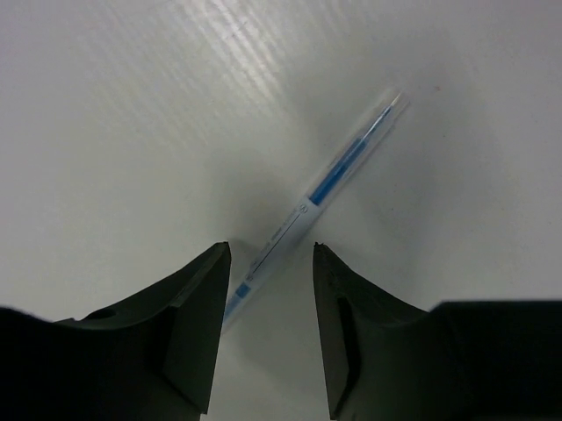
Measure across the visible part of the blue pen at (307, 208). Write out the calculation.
Physical size ≈ 1.1 cm
Edge pixels: (299, 201), (318, 217)
Apparent size = √((318 − 299)² + (217 − 201)²) = 25 px
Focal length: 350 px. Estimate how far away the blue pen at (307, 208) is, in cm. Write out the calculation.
Depth = focal length × physical size / apparent size = 350 × 1.1 / 25 = 15.4 cm
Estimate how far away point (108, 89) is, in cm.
13.8
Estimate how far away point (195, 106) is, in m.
0.138
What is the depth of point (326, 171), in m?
0.142
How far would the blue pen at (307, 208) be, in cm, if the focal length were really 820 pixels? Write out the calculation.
Depth = focal length × physical size / apparent size = 820 × 1.1 / 25 = 36.1 cm
